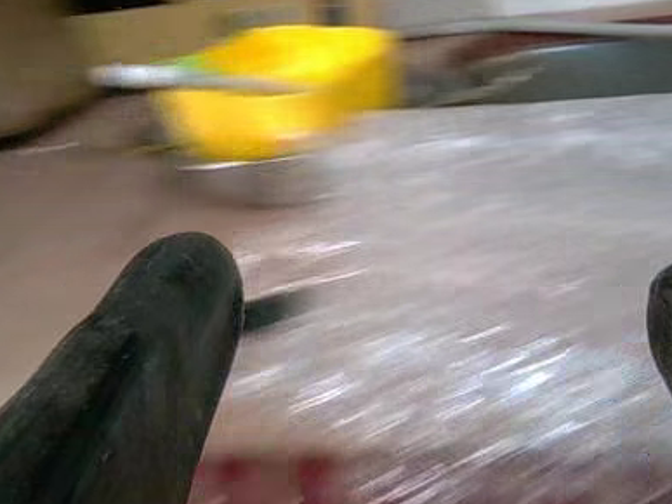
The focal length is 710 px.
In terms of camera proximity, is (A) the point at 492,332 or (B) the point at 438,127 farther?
(B) the point at 438,127

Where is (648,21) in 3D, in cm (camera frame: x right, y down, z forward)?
(25.1, -18.5, 54.1)

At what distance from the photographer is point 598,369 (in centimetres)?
15.0

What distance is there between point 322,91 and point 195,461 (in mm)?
215

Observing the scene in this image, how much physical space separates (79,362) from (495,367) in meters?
0.10

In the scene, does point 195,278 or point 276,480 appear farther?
point 276,480

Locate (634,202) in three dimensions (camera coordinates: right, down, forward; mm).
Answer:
(86, -14, 195)

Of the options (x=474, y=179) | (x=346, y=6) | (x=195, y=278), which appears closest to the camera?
(x=195, y=278)

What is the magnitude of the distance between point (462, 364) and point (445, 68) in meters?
0.40

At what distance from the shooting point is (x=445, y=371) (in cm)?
16.0

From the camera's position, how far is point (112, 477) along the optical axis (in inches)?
2.63

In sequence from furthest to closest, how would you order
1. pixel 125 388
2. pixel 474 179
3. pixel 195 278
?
pixel 474 179 → pixel 195 278 → pixel 125 388

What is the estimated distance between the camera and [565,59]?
553mm

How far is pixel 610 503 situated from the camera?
139 mm

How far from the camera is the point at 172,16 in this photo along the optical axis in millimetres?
515

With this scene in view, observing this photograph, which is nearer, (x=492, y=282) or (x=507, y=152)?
(x=492, y=282)

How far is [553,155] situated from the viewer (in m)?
0.22

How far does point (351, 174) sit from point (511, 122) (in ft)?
0.20

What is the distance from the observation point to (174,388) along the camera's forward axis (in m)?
0.08

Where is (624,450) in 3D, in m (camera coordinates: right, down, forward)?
(0.059, 0.041, 0.139)

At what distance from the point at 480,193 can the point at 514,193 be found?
0.42 inches

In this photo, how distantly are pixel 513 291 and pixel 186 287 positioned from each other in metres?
0.10

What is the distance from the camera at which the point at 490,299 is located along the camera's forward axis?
174mm
